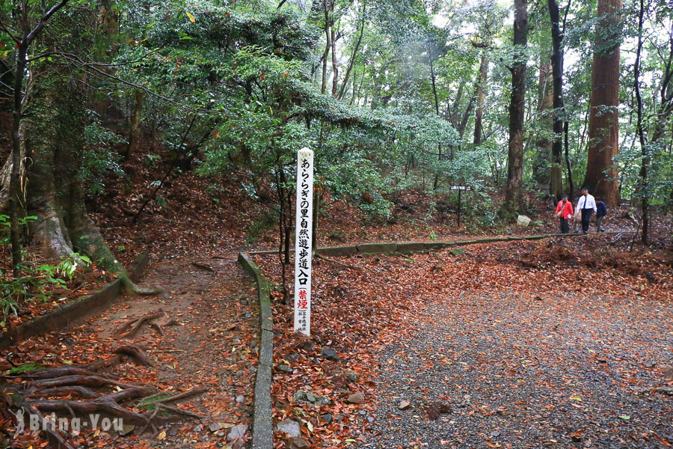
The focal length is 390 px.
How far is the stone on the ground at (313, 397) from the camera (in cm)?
375.6
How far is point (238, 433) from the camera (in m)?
2.994
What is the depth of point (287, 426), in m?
3.188
